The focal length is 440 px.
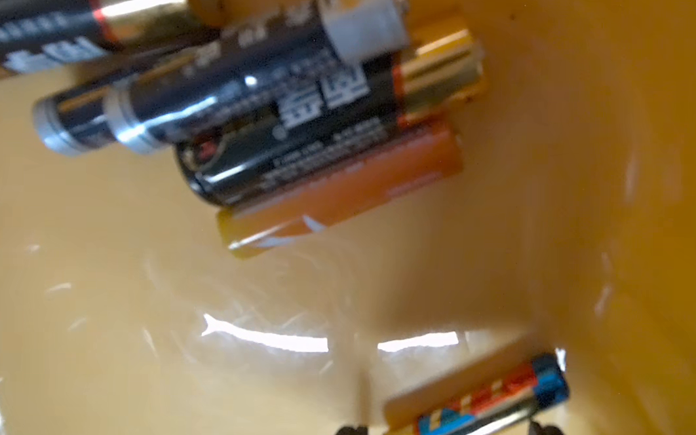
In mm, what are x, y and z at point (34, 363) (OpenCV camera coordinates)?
(-64, 29, 112)

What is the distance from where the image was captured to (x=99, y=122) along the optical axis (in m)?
0.073

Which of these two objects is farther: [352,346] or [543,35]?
[352,346]

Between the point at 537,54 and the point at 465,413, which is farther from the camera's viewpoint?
the point at 465,413

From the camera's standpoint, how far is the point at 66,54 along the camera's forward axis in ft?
0.238

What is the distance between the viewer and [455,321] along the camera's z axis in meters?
0.093

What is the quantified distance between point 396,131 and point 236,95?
2.4 cm

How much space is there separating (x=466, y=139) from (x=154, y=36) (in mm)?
51

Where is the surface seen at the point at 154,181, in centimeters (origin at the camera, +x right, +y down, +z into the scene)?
(-3.4, -0.6, 8.9)

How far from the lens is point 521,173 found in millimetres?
79

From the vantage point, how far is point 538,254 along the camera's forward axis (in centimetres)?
8.4

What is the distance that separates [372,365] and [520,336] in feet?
0.109

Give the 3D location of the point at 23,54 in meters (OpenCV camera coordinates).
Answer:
(-0.044, -0.022, 0.073)

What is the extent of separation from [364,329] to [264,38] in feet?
0.191

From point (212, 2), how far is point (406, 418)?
0.088 metres

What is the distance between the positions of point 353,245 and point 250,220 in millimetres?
21

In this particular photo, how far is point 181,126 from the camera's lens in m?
0.070

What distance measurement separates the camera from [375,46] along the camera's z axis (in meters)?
0.061

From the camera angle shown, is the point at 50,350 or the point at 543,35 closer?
the point at 543,35

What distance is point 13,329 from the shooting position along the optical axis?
108 millimetres

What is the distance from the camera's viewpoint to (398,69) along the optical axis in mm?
64
